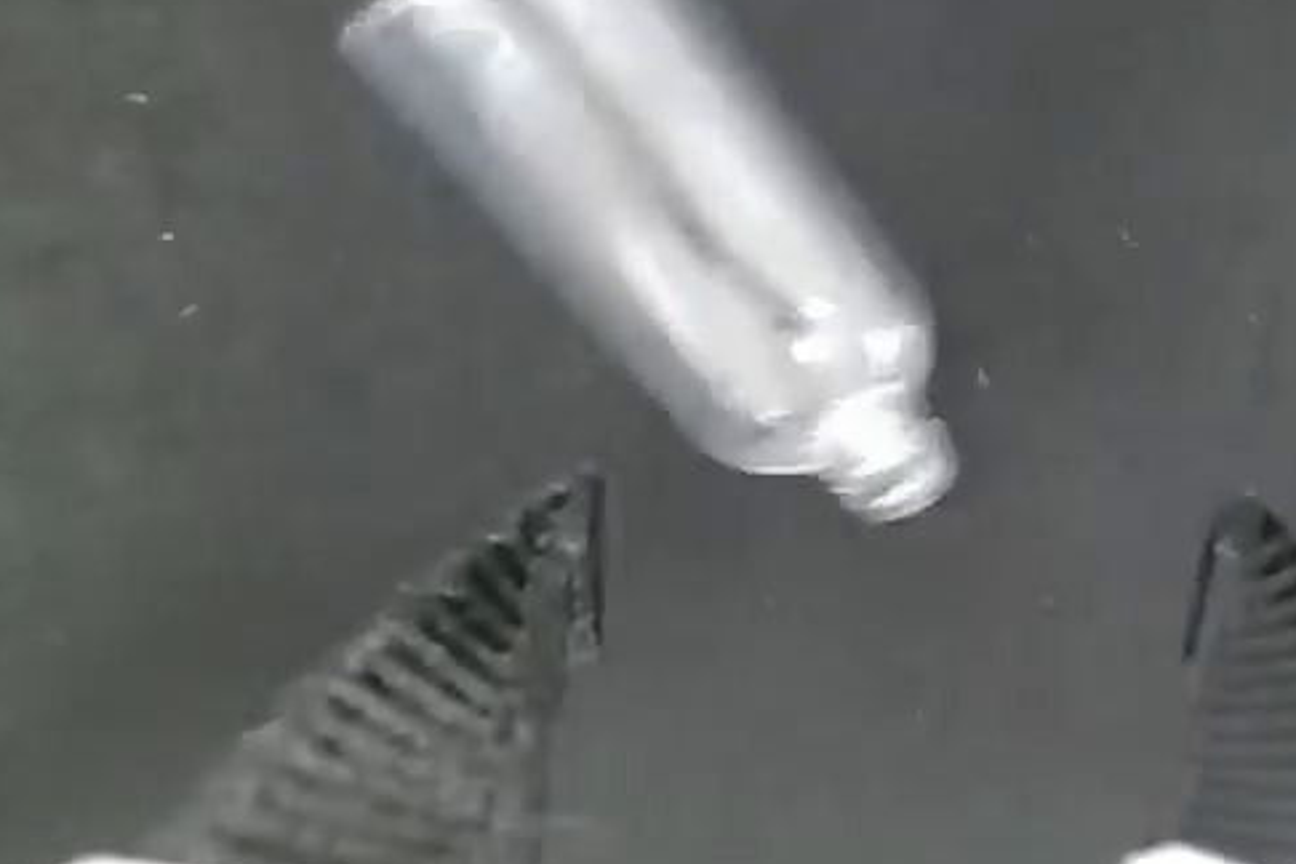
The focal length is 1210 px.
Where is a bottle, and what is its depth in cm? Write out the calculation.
Position in the image: (545, 46)
Edges: (579, 315), (790, 127)
Size in the image = √((790 - 579)² + (315 - 127)²) = 283 px
Real size ≈ 4.7 cm
Distance from the camera = focal length · real size / size in the image = 1210 · 4.7 / 283 = 20.1 cm
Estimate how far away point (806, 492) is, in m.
0.221
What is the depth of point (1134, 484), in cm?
23.0
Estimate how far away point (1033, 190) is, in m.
0.209
